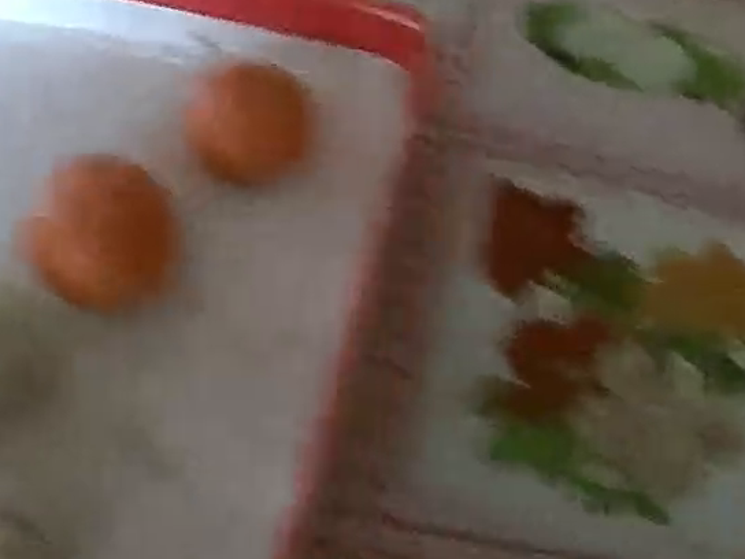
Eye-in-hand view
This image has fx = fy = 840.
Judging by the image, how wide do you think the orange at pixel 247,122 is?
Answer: About 33 mm.
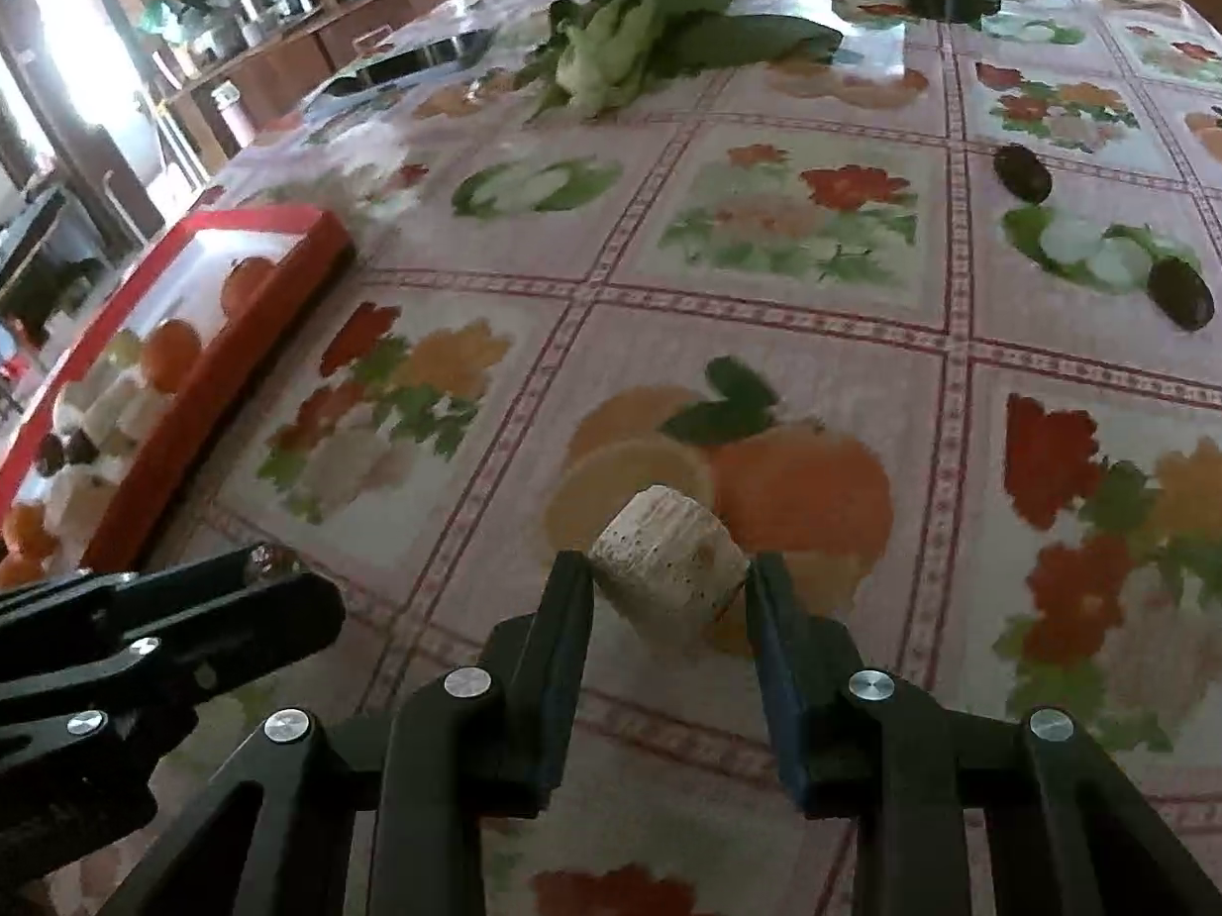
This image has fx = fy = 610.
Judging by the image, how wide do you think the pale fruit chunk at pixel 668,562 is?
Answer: About 27 mm.
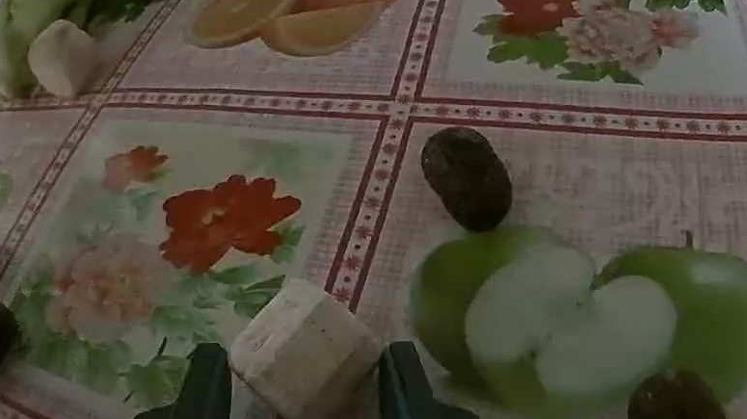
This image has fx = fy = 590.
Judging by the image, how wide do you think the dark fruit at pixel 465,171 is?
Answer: About 17 mm.
